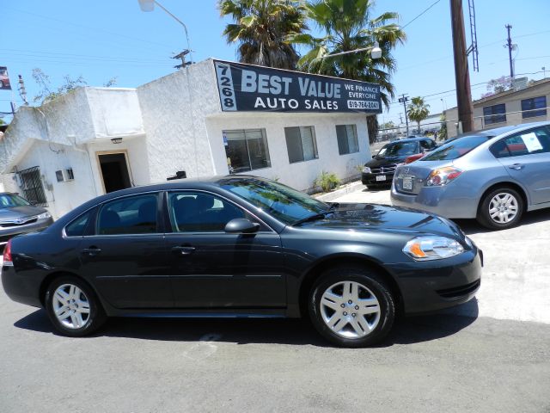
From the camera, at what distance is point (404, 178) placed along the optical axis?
681cm

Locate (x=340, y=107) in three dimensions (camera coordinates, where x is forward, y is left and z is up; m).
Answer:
(15.28, -2.39, 3.58)

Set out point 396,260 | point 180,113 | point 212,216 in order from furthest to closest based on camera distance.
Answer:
point 180,113 → point 212,216 → point 396,260

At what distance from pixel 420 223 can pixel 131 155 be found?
35.4 feet

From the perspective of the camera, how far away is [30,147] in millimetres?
14102

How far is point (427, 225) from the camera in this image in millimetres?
3605

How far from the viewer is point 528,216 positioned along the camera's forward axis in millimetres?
6617

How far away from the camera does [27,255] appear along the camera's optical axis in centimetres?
437

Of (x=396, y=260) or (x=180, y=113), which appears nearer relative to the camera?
(x=396, y=260)

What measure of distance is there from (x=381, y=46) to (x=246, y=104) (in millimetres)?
11449

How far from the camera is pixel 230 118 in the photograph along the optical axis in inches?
461

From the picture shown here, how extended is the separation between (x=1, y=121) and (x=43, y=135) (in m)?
26.8

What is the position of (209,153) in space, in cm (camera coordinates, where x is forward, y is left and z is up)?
(1098, 172, 138)

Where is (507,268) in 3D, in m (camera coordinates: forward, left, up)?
(4.65, -2.57, -0.69)

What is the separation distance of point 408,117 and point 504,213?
56404 mm

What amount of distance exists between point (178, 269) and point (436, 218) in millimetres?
2422

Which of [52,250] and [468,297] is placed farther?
[52,250]

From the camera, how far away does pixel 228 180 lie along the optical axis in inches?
165

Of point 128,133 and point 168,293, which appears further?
point 128,133

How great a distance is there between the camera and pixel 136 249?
3.88 metres

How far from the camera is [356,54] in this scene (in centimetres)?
1933

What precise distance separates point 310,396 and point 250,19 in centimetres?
1907

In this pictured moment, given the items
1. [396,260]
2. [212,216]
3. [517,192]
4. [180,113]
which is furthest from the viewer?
[180,113]
